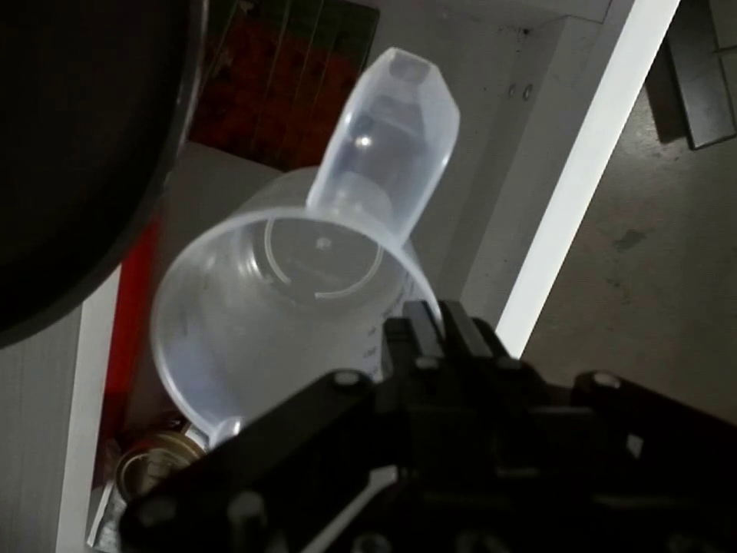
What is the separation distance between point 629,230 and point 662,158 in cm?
15.2

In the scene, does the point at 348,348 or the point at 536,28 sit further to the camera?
the point at 536,28

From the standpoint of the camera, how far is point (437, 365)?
0.129 m

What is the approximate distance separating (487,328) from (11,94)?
225mm

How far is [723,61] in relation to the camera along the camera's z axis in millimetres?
1086

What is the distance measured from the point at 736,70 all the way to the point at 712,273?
0.395 metres

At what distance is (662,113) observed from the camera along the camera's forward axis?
1114 millimetres

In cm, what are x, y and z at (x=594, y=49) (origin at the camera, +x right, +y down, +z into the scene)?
(10.4, -10.5, 26.9)

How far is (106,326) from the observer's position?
0.318 m

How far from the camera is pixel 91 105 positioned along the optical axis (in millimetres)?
231

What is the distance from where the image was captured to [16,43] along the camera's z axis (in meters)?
0.229

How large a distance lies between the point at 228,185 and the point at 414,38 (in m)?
0.191

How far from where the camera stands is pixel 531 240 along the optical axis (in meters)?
0.278

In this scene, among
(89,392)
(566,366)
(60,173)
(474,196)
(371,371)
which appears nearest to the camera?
(371,371)

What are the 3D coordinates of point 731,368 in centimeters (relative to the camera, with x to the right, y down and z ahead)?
(77.4, 19.7, 127.1)

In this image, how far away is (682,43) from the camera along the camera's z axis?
101.3 centimetres

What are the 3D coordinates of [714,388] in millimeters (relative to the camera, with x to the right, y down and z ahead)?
(750, 244, 1288)

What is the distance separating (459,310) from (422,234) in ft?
0.907

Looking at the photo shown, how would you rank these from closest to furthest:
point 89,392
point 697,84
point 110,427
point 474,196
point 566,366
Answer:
point 89,392 < point 474,196 < point 110,427 < point 697,84 < point 566,366

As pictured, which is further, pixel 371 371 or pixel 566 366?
pixel 566 366

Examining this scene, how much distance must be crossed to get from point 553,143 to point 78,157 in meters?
0.220

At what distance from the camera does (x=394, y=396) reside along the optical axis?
124 millimetres

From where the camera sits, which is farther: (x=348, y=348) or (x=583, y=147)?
(x=583, y=147)
